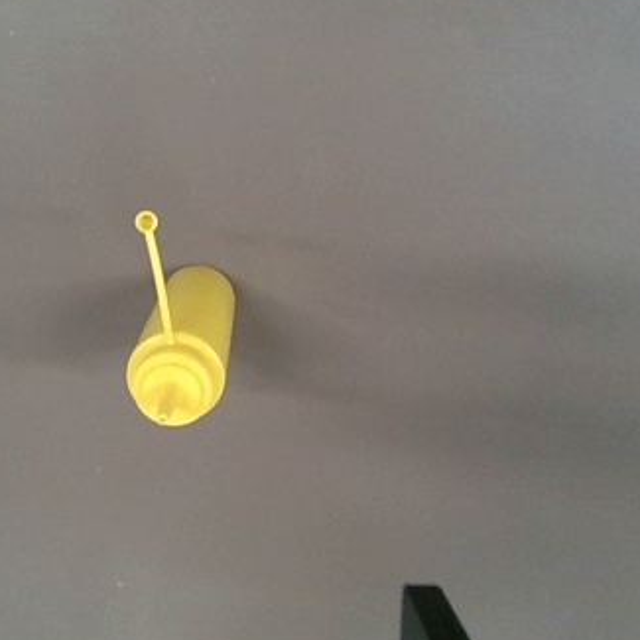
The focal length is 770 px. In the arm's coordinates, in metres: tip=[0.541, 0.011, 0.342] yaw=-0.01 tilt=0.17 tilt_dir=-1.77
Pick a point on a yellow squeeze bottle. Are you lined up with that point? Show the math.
Yellow squeeze bottle: at (176, 371)
Where the gripper would land: (229, 267)
Gap right in the image ≈ -0.021 m
Gap up in the image ≈ -0.018 m
Image right, in the arm's axes = (cos(yaw), sin(yaw)) = (cos(-0.01), sin(-0.01)) = (1.000, -0.010)
Image up, in the arm's axes = (-sin(yaw), cos(yaw)) = (0.010, 1.000)
Move = gap right × image right + gap up × image up = -0.021 × (1.000, -0.010) + (-0.018) × (0.010, 1.000) = (-0.021, -0.018) m
New position = tip + move = (0.541, 0.011) + (-0.021, -0.018) = (0.520, -0.007) m
Length of the move = √((-0.021)² + (-0.018)²) = 0.028 m
Lined up (within 0.02 m)? 0.028 ≥ 0.02, so no
